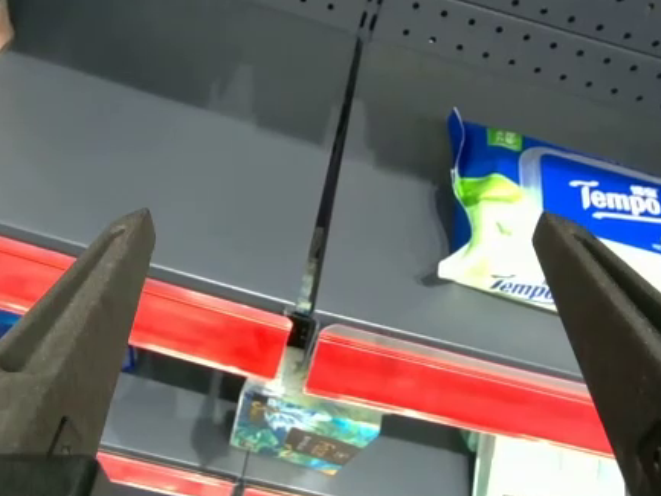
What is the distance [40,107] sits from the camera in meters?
0.302

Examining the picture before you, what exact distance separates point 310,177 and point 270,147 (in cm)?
3.6

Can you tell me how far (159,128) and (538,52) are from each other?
1.084 ft

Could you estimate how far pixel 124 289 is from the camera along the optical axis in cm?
10.0

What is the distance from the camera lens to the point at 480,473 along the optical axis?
620 mm

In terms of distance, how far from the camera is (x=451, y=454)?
666 mm

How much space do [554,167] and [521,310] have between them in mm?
90

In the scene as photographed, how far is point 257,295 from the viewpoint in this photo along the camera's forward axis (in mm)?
268

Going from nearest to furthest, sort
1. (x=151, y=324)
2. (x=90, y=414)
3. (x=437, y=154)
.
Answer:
(x=90, y=414)
(x=151, y=324)
(x=437, y=154)

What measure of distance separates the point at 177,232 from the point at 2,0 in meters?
0.198

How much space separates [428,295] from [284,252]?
88 mm

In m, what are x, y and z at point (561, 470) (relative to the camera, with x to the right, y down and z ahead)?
(0.275, 0.268, 0.613)

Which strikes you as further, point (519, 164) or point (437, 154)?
point (437, 154)

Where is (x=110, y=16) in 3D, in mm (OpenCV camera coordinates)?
(-170, -179, 371)

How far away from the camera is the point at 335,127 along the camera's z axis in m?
0.362

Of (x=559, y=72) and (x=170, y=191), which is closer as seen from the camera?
(x=170, y=191)

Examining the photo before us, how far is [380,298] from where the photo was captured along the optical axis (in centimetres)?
28.8

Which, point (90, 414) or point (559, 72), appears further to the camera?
point (559, 72)

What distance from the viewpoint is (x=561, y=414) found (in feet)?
0.938

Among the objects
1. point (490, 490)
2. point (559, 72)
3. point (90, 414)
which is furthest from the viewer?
point (490, 490)

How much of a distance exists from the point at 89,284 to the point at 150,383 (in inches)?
23.09

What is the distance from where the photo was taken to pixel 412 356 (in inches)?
10.75

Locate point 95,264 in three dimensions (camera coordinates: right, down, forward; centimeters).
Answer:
(-4.6, 0.3, 9.5)
